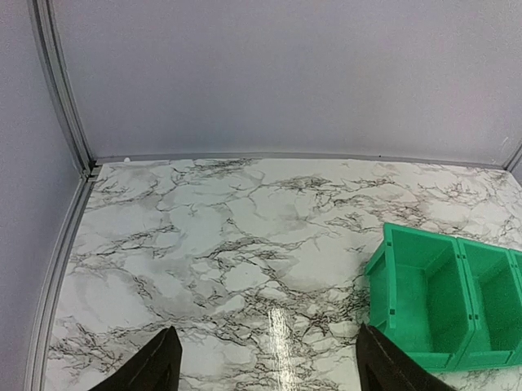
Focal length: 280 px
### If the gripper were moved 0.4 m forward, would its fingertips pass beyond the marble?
yes

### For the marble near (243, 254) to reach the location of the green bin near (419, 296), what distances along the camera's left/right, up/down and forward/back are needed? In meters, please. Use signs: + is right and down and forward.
(+0.256, +0.066, -0.031)

